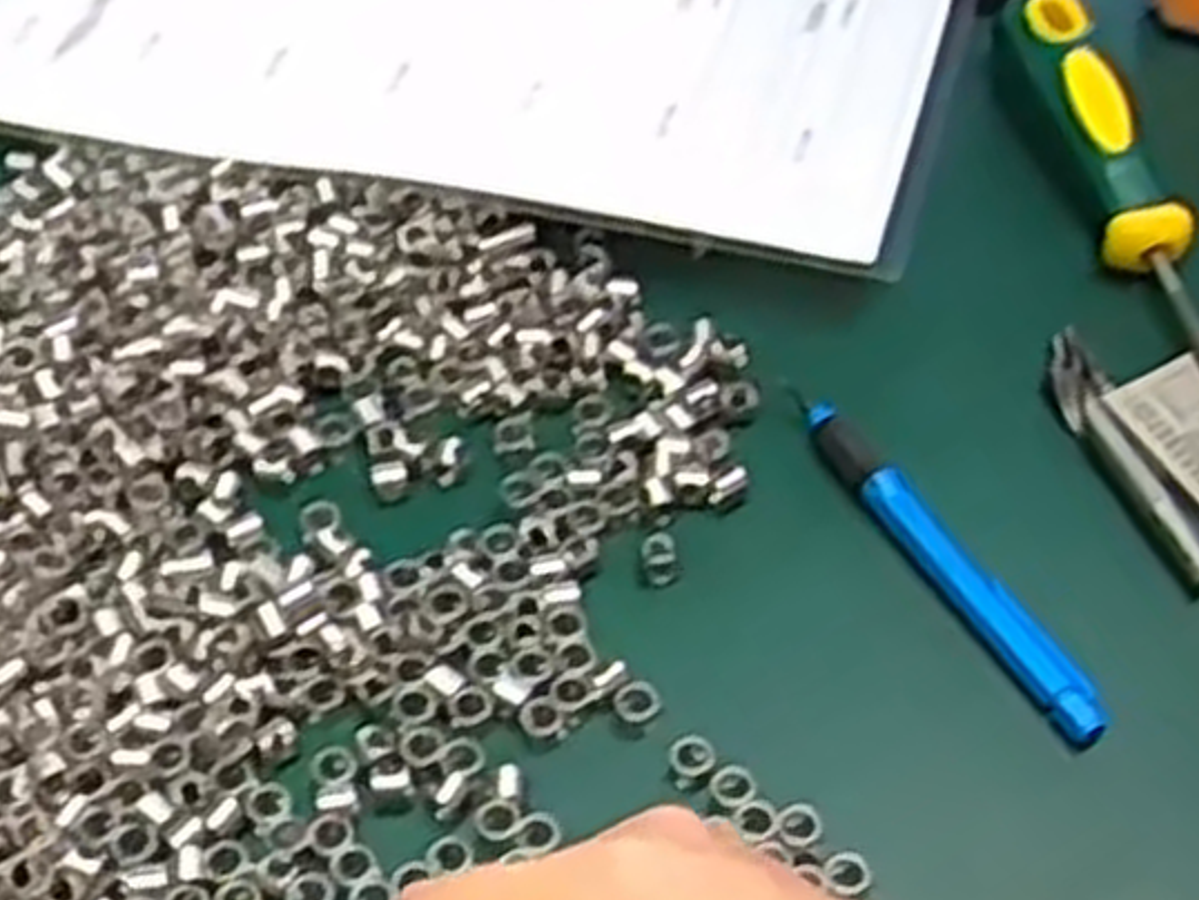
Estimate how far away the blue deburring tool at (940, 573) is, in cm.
44.2
